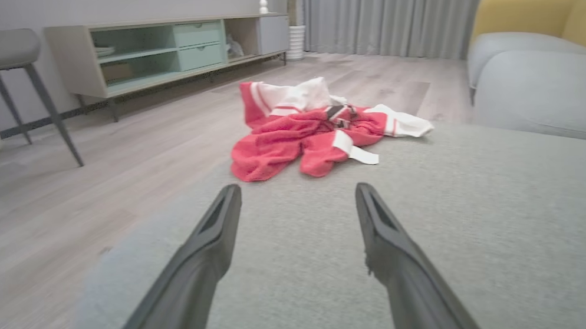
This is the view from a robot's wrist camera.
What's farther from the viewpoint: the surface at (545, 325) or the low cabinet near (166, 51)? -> low cabinet near (166, 51)
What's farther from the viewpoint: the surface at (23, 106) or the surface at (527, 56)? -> surface at (23, 106)
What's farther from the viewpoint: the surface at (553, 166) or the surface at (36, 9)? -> surface at (36, 9)
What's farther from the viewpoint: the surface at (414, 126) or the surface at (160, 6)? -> surface at (160, 6)
